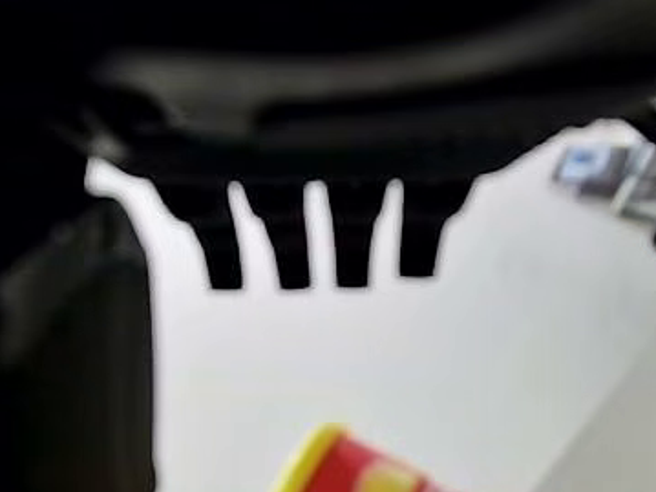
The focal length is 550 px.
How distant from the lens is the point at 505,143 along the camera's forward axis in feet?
0.22

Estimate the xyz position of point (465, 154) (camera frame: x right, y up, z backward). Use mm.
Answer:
(17, 11, -71)

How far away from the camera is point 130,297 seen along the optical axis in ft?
0.22

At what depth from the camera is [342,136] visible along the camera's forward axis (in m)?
0.06

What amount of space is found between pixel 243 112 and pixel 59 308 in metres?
0.03

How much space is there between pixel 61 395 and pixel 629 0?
66mm

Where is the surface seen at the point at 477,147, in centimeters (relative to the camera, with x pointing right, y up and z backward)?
(1.9, 1.2, -6.9)

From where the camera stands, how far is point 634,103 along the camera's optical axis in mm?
63

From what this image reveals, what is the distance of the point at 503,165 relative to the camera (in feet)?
0.27

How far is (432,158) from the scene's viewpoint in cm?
7.1

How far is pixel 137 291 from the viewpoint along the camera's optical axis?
0.228ft

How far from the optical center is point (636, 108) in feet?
0.22

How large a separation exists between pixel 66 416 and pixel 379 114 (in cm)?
4.7

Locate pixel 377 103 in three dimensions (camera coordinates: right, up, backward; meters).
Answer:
(0.005, 0.015, -0.058)

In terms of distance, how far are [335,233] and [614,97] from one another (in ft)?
0.21

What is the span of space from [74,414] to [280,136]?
3.8 centimetres

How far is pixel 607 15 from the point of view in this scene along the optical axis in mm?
49
